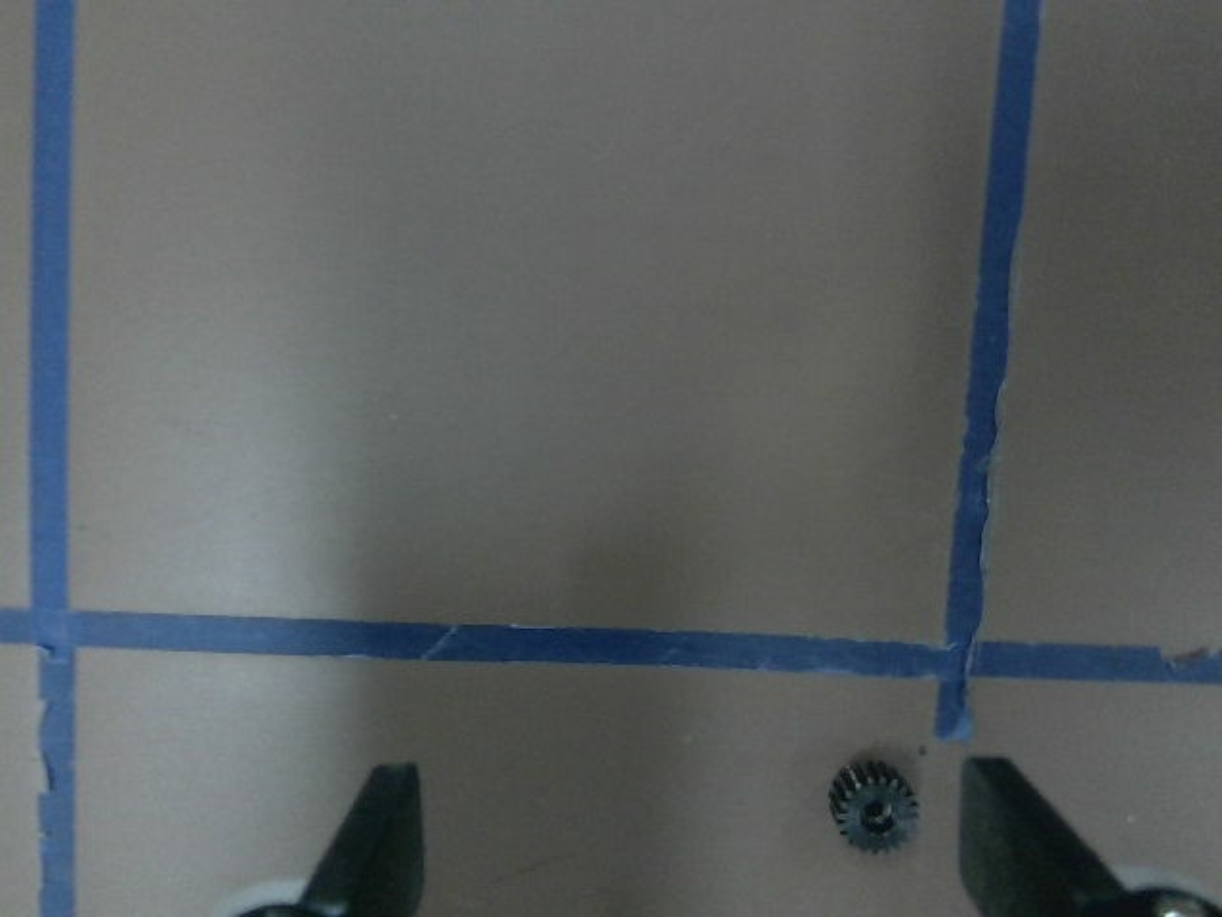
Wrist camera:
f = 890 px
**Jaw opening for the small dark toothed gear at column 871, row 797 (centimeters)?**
2.2

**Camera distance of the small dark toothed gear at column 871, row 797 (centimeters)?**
23.8

